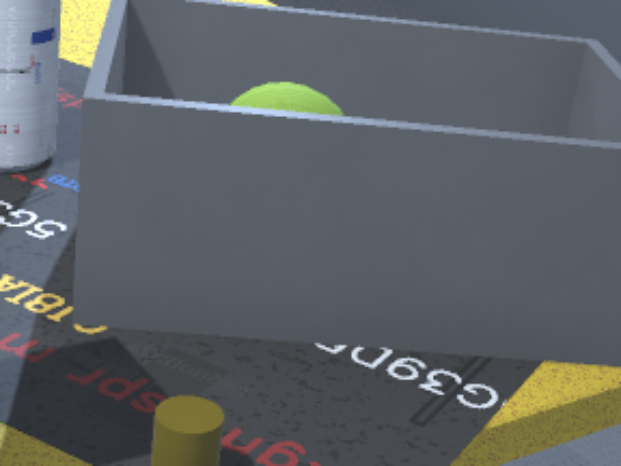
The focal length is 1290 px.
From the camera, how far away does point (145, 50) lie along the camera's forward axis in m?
0.784

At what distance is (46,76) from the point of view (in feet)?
2.608

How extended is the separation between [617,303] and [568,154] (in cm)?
8.9

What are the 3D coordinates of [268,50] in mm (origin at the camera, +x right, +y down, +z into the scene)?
(-26, -111, 789)

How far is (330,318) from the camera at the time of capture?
2.139ft

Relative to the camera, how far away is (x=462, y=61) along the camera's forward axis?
2.624 feet

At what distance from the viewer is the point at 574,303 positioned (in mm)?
657

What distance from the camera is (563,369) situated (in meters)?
0.666

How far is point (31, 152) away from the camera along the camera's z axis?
2.645 feet

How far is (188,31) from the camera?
781 mm

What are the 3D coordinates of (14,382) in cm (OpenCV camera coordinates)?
(-13.6, 6.9, 58.9)

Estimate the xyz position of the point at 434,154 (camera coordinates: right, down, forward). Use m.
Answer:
(0.060, -0.038, 0.618)

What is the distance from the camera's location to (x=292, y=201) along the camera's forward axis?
624 millimetres
